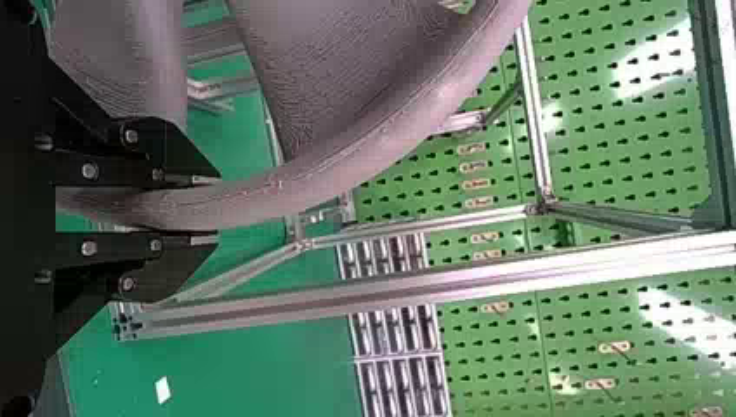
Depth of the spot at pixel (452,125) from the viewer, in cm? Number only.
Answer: 100.3
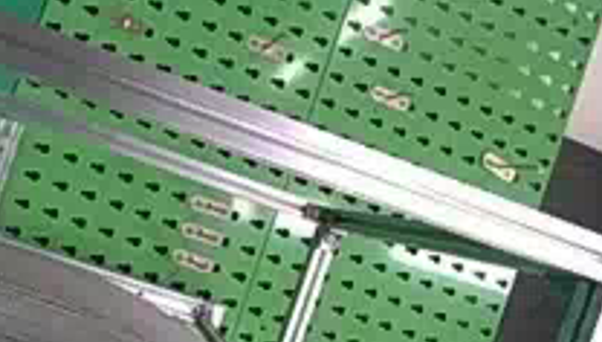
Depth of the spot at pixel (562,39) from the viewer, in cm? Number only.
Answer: 137.0
